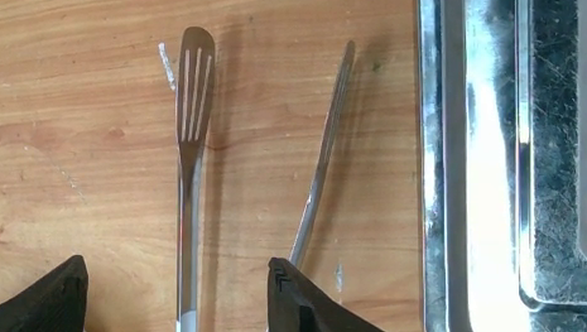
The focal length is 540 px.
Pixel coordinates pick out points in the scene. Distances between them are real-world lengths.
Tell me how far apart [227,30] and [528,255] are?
17.7cm

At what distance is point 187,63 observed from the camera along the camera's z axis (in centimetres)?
25.2

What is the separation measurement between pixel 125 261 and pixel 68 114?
93 millimetres

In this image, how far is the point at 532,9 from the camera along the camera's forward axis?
0.26 meters

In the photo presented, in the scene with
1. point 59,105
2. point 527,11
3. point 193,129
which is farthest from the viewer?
point 59,105

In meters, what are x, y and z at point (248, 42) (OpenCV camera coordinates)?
(-0.024, -0.063, 0.281)

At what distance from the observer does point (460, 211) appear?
10.33 inches

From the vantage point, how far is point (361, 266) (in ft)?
0.91

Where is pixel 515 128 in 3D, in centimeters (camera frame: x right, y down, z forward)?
(9.5, -1.6, 25.8)

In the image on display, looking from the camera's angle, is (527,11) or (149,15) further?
(149,15)

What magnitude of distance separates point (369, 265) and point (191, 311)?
96 millimetres

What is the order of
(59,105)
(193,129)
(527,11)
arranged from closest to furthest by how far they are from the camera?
1. (527,11)
2. (193,129)
3. (59,105)

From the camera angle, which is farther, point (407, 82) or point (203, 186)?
point (203, 186)

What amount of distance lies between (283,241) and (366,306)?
0.05m

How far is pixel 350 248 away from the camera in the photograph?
27.6cm

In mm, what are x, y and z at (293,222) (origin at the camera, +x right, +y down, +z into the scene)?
(-1, 29, 281)

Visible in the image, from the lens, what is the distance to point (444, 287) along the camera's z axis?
0.862 ft

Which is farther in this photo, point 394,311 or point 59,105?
point 59,105

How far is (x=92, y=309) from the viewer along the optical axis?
12.05 inches

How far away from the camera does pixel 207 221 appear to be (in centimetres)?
29.0

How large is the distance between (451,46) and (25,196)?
24.8 centimetres

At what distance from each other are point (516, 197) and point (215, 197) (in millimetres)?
143

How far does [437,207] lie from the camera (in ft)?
0.86
